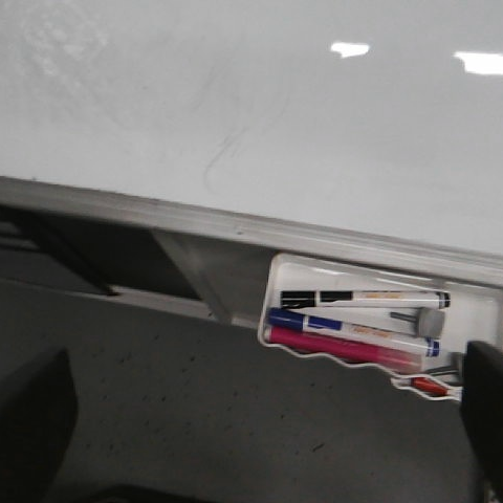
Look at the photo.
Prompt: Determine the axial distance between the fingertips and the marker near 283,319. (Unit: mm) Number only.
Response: 294

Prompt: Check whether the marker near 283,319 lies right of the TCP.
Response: Yes.

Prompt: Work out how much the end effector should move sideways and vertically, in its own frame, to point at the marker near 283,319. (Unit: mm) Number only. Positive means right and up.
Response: 15, -149

